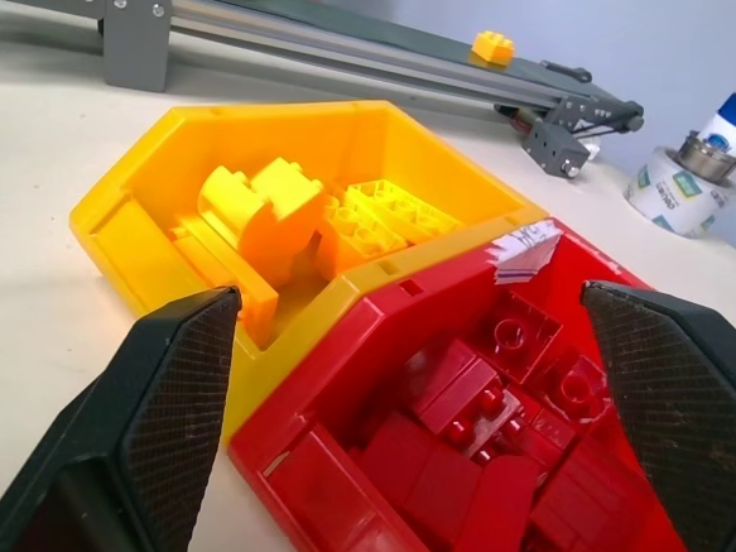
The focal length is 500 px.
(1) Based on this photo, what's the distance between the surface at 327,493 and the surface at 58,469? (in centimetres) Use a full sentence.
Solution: The vector from the surface at 327,493 to the surface at 58,469 has a length of 8.7 centimetres.
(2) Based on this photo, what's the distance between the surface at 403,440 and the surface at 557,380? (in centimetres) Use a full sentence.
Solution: The vector from the surface at 403,440 to the surface at 557,380 has a length of 9.5 centimetres.
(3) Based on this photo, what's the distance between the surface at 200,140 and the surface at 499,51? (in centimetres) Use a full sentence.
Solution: The vector from the surface at 200,140 to the surface at 499,51 has a length of 41.7 centimetres.
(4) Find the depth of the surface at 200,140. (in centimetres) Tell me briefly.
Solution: The depth of the surface at 200,140 is 19.7 centimetres.
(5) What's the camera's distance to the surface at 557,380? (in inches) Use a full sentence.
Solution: In this image, the depth of the surface at 557,380 is roughly 8.9 inches.
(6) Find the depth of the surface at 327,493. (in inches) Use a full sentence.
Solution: From the viewpoint of this photo, the surface at 327,493 is 5.1 inches away.
